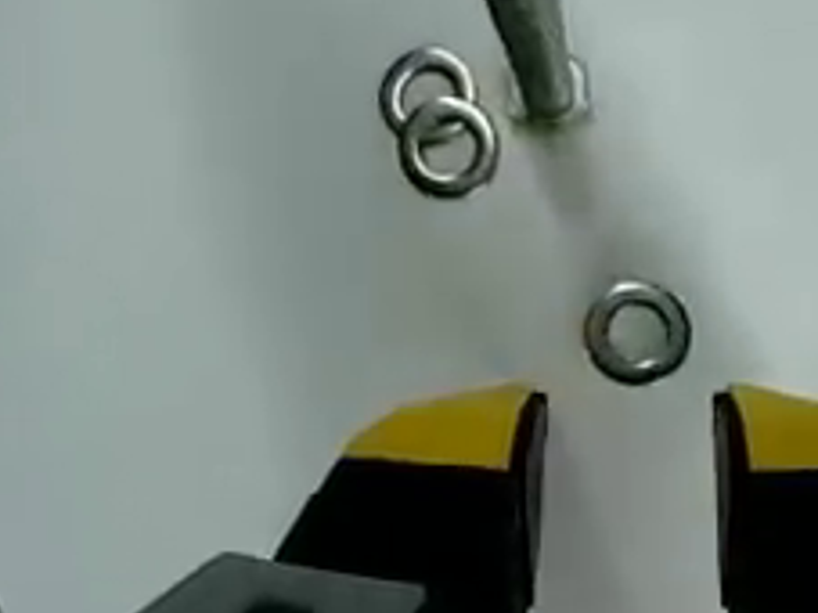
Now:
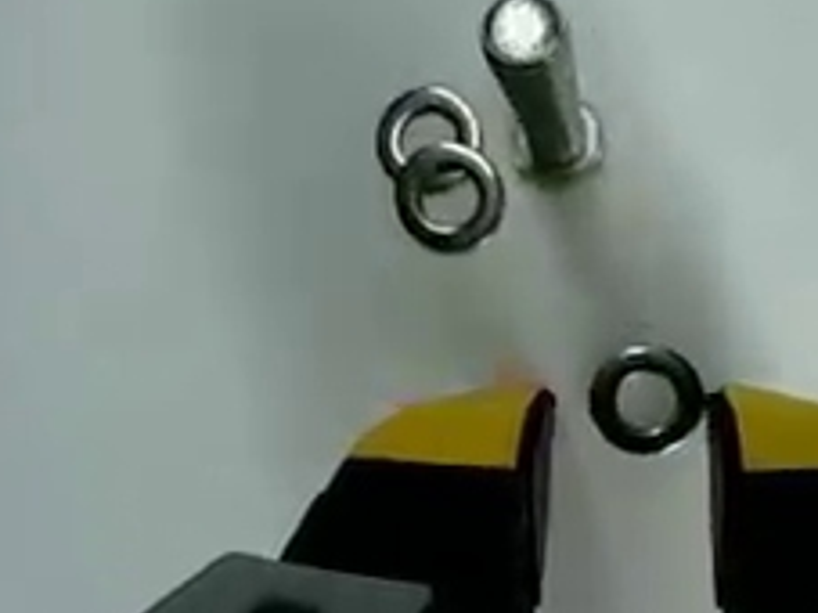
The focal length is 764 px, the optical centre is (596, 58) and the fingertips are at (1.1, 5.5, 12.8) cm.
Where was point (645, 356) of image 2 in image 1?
[636, 292]
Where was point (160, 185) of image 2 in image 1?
[169, 158]
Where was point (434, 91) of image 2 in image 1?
[432, 52]
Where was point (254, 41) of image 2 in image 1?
[257, 18]
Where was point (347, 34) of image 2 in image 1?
[339, 15]
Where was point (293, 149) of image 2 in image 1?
[290, 124]
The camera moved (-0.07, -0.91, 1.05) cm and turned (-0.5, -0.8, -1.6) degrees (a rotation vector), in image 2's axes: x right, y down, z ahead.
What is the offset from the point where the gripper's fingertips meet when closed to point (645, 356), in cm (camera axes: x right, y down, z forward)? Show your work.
Same point in image 1: (636, 292)
Lens distortion: too large to triangulate
Depth by eye ≈ 12.6 cm
Right of the camera ≈ 0.9 cm
Down from the camera ≈ 5.2 cm
From the fingertips = (right, down, depth) - fingertips = (0.9, 5.2, 12.6) - (1.1, 5.5, 12.8) = (-0.2, -0.3, -0.2) cm
Between the fingers? yes
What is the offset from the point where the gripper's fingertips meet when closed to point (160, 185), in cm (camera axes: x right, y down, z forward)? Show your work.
Same point in image 1: (169, 158)
Lens distortion: too large to triangulate
Depth by eye ≈ 13.6 cm
Right of the camera ≈ -8.9 cm
Down from the camera ≈ 2.6 cm
From the fingertips = (right, down, depth) - fingertips = (-8.9, 2.6, 13.6) - (1.1, 5.5, 12.8) = (-10.0, -2.9, 0.8) cm
Between the fingers? no
